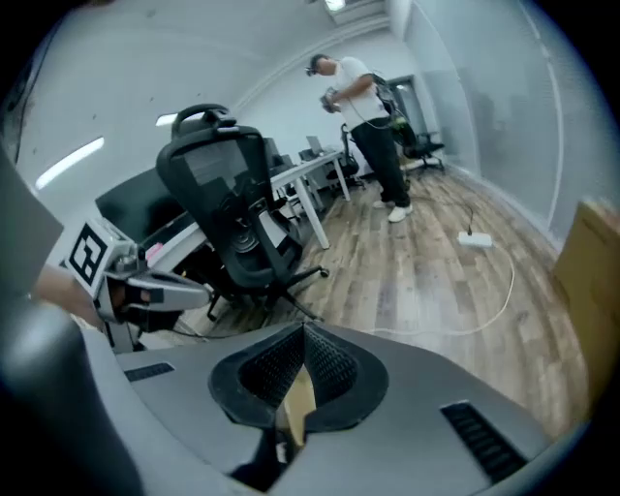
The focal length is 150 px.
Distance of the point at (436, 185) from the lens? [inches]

52

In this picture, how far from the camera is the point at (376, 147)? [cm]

102

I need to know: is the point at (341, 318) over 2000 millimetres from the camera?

nope

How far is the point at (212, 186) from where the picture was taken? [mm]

446

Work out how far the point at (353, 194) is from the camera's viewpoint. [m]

2.49

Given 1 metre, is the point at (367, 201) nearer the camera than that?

nope

